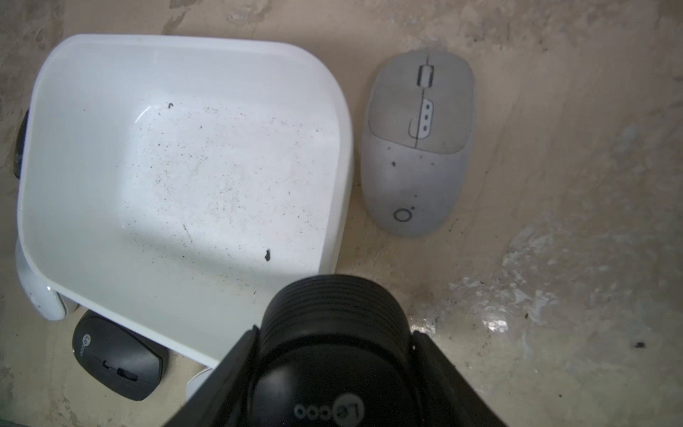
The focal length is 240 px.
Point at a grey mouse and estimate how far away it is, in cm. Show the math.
Location: (417, 147)
Endpoints: (361, 135), (470, 148)
Size in the image = √((470 - 361)² + (148 - 135)²) = 110 px
True size ≈ 6.1 cm
Depth = focal length × true size / size in the image = 240 × 6.1 / 110 = 13.3 cm
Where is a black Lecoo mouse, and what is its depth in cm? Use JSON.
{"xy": [332, 352], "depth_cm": 7.1}
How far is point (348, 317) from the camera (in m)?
0.077
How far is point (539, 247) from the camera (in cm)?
14.9
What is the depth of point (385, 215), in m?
0.154
